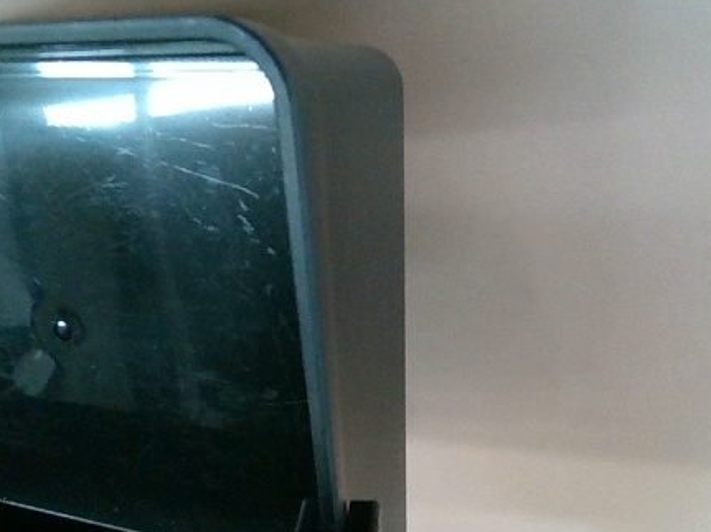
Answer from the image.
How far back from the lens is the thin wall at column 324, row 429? approx. 132 millimeters
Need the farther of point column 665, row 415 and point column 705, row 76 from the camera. point column 665, row 415
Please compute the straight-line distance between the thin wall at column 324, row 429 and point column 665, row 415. approx. 278 millimeters
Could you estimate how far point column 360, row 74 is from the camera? approx. 151 millimeters
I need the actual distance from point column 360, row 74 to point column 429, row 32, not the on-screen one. approx. 142 millimeters
